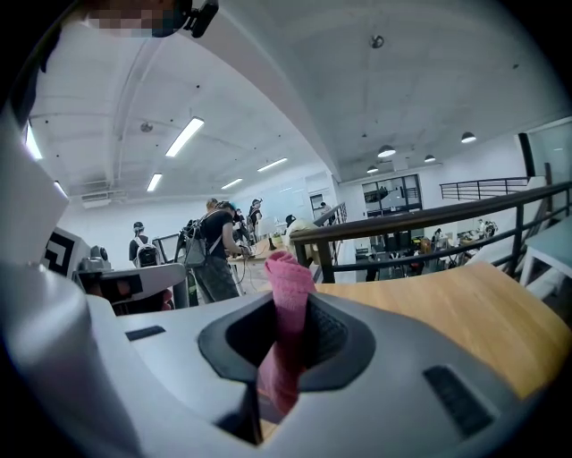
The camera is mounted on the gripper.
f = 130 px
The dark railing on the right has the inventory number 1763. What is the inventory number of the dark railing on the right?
The railing's inventory number is 1763.
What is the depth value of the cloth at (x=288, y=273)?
0.1 m
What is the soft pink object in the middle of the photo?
A piece of cloth
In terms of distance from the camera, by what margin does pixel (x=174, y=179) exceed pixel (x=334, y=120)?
1.3 m
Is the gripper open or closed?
Closed on something
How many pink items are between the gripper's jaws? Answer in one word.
One
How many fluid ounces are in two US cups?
16 fluid ounces
